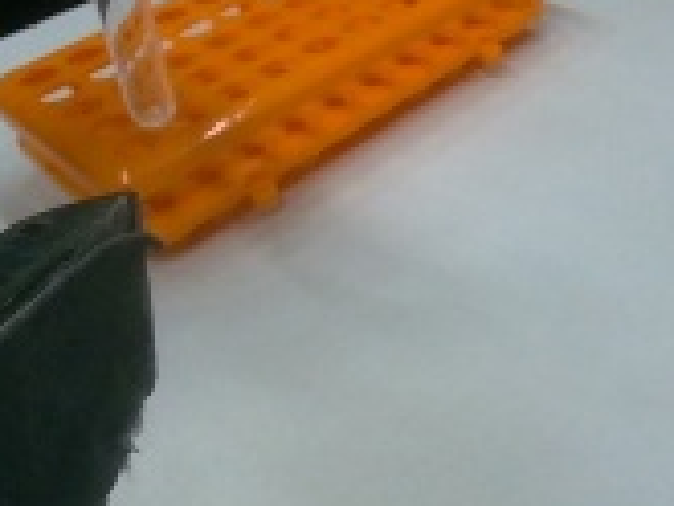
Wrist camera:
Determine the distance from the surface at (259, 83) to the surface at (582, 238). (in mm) Around 145 mm, point to point.
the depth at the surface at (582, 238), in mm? The depth is 324 mm.
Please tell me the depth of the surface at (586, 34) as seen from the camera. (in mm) 437 mm or so.
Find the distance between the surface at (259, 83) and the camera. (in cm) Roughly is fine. That's 37 cm.
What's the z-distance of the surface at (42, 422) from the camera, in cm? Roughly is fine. 8 cm or so.
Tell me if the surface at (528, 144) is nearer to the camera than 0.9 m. yes
